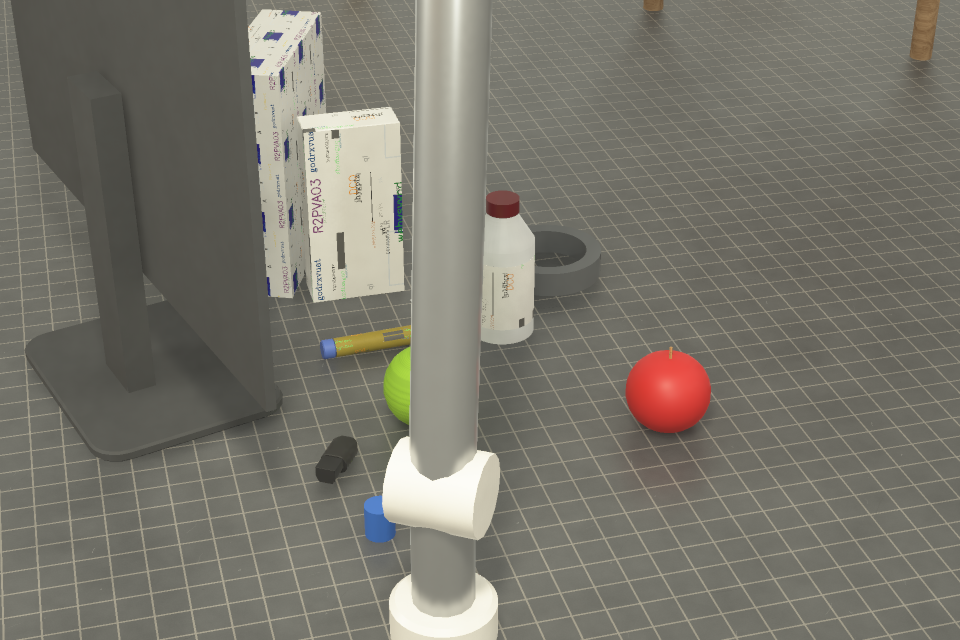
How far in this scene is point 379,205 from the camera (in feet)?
4.95

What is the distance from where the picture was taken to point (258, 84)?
1.44 meters

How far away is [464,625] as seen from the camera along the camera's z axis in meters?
1.09

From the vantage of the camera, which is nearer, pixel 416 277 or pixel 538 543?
pixel 416 277

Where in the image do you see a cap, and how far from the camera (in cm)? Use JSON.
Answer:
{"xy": [377, 522], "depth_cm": 121.3}

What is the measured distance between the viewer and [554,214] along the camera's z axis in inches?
67.08

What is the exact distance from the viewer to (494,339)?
147.3 centimetres

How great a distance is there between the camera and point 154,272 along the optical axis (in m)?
1.32

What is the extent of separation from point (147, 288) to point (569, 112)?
61.1 cm

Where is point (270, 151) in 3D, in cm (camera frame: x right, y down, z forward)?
(-19.1, -15.3, 147.1)

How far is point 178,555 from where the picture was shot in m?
1.21

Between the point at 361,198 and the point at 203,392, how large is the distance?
0.800ft

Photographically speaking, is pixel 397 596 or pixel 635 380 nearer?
pixel 397 596

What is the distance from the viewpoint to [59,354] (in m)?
1.44

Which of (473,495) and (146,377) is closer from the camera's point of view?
(473,495)

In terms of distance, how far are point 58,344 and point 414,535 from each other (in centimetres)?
52.2

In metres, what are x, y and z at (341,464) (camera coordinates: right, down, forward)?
(-0.111, 0.115, 1.291)

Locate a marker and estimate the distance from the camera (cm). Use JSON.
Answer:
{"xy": [365, 342], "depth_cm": 145.2}

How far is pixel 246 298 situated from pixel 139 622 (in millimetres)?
242
